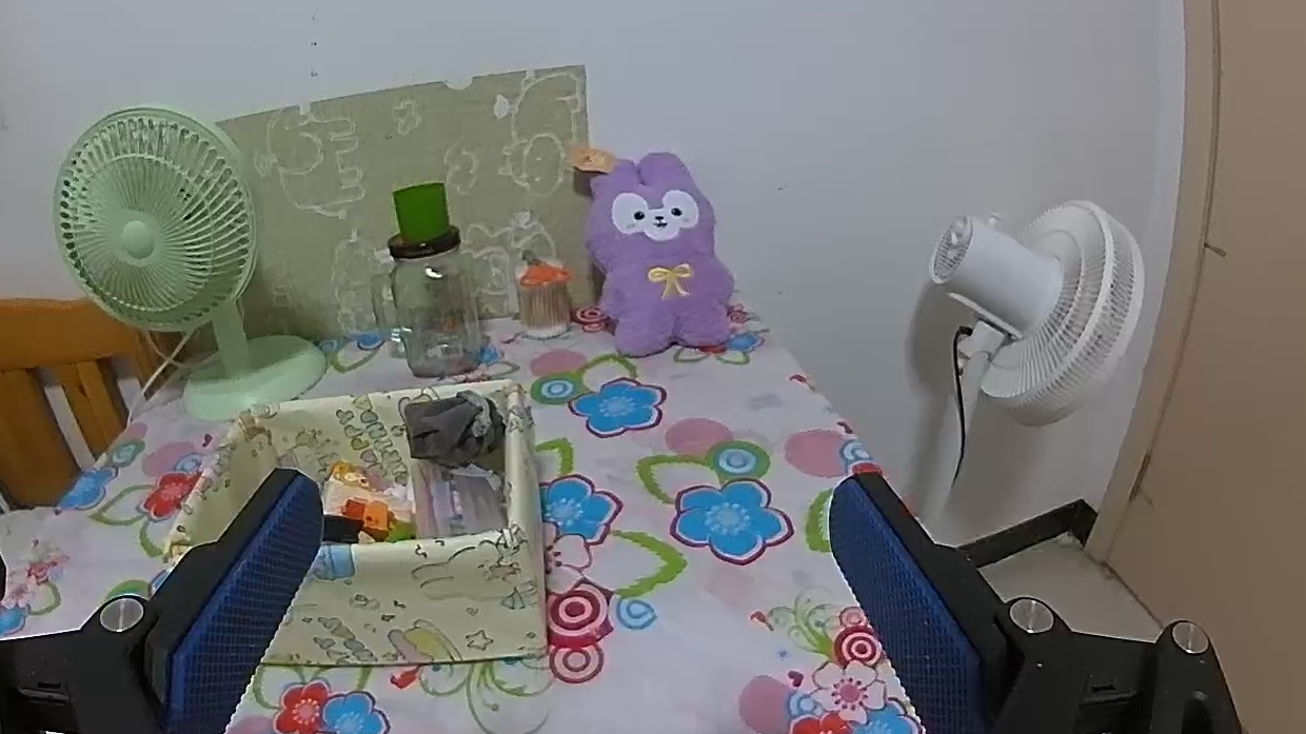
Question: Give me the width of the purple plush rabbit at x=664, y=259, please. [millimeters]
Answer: 129 millimeters.

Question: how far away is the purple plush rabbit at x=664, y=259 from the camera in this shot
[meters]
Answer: 0.639 meters.

